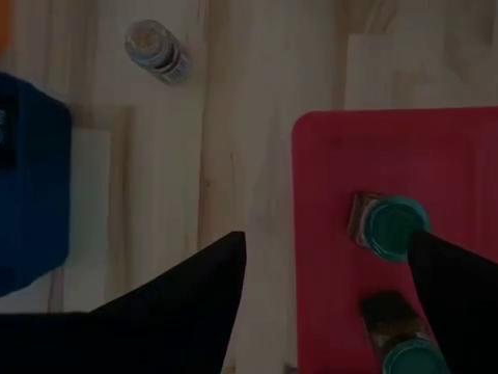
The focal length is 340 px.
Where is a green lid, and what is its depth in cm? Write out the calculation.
Location: (396, 218)
Edge pixels: (375, 253), (412, 200)
Apparent size = √((412 − 375)² + (253 − 200)²) = 65 px
Real size ≈ 4.4 cm
Depth = focal length × real size / apparent size = 340 × 4.4 / 65 = 23.0 cm
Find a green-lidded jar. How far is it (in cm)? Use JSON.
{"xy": [408, 354], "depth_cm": 22.3}
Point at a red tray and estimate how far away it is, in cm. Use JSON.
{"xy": [445, 157], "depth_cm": 32.8}
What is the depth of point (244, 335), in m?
0.339
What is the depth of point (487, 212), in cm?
32.6
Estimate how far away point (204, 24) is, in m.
0.335
